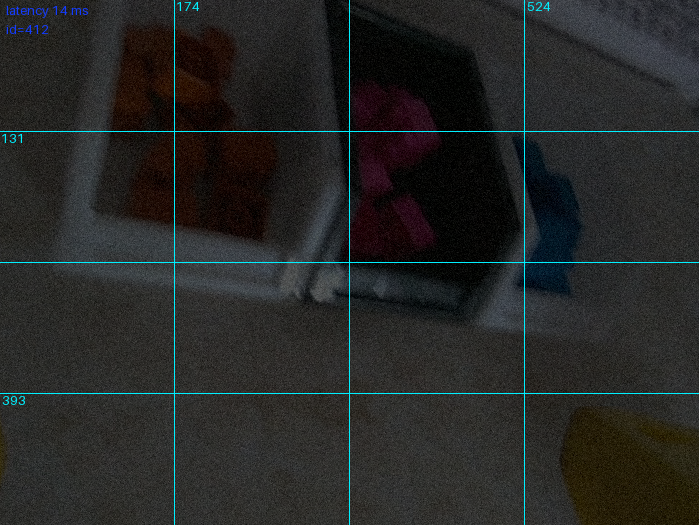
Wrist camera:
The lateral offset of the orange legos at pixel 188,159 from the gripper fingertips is five centimetres to the left.
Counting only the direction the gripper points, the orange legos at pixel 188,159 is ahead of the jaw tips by twenty-one centimetres.
